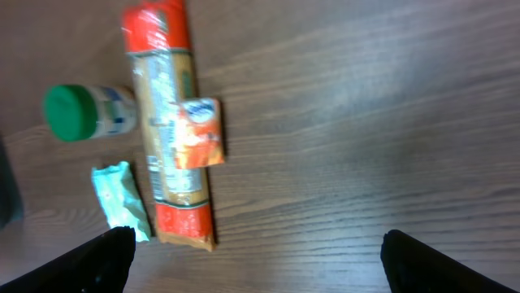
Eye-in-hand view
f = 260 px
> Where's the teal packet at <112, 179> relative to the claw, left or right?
left
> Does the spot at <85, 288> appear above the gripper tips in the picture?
no
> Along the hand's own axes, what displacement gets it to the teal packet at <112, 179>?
left 209 mm / down 128 mm / forward 247 mm
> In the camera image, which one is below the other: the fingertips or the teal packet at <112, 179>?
the fingertips
